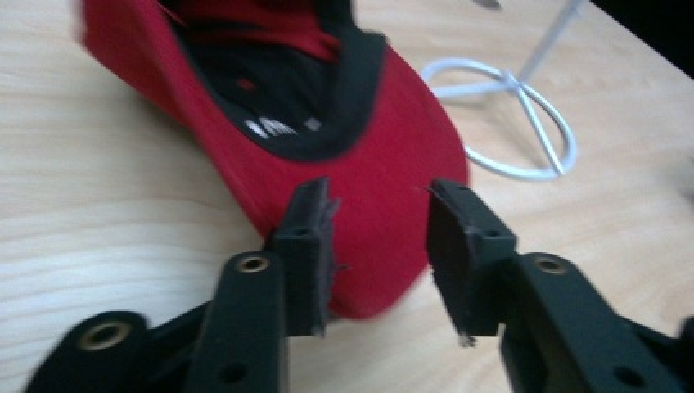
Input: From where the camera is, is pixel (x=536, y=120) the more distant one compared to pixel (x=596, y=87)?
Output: No
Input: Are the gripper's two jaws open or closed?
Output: Open
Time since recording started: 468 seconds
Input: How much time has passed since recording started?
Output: 468 seconds have passed since recording started.
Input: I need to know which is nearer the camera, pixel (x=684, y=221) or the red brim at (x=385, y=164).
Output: The red brim at (x=385, y=164)
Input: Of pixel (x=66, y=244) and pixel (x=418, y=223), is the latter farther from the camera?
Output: Yes
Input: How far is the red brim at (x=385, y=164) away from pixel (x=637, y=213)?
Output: ~204 mm
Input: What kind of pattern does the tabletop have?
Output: Light wood grain
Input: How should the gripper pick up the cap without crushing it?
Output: Grip the brim gently
